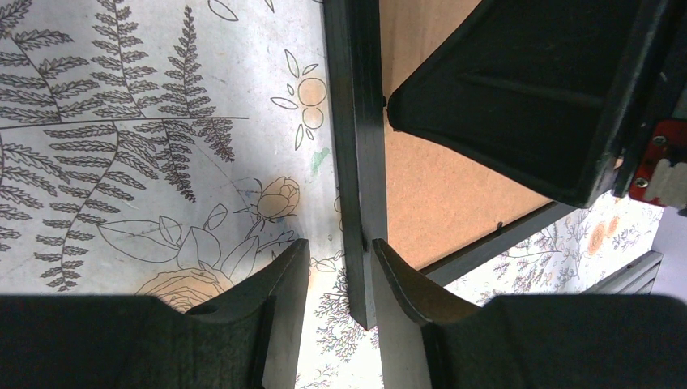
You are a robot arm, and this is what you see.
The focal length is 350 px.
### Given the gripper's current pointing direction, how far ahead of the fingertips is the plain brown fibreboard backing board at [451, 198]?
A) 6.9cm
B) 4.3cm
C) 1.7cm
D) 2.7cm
B) 4.3cm

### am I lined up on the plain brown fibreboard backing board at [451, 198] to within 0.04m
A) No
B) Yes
A) No

